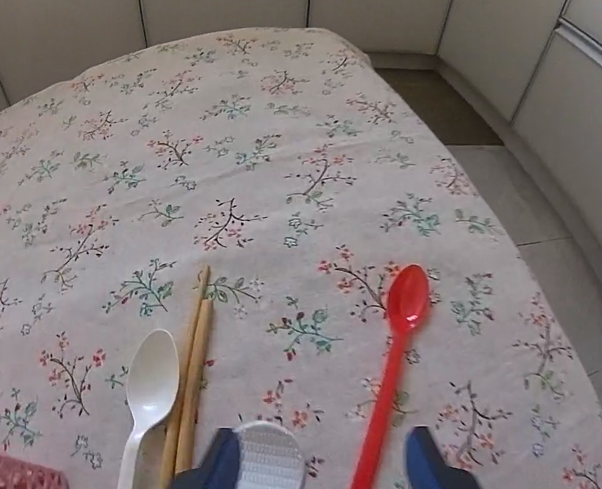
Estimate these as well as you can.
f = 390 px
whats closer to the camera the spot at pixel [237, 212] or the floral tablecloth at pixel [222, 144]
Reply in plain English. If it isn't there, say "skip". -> The spot at pixel [237, 212], it seems.
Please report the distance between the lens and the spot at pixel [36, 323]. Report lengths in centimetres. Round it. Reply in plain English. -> 23 cm from the camera.
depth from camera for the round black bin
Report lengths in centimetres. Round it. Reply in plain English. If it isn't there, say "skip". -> skip
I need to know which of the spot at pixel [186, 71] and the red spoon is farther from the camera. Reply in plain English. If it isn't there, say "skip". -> The spot at pixel [186, 71] is further.
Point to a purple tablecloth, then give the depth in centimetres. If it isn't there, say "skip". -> skip
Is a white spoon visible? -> yes
